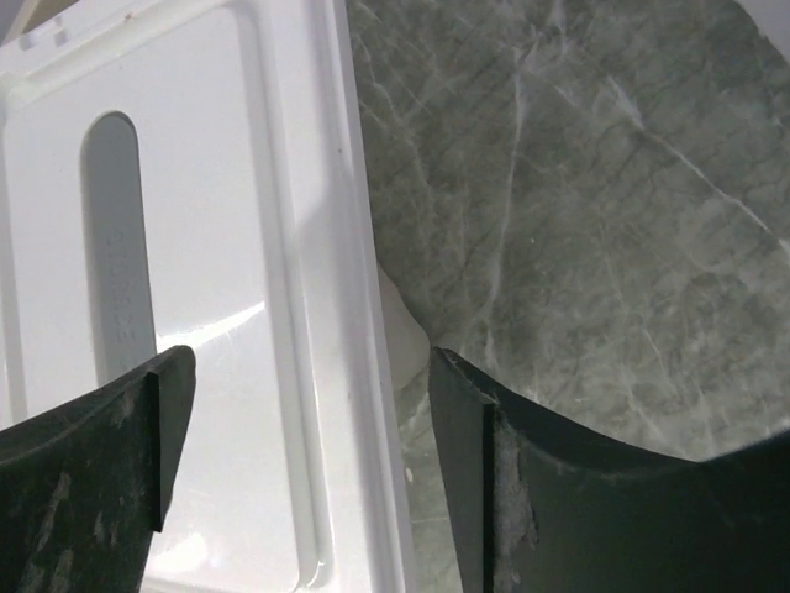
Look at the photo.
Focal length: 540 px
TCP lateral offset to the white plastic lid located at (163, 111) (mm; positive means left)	+61
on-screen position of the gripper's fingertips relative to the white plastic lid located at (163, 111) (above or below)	below
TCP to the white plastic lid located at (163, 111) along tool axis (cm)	10.9
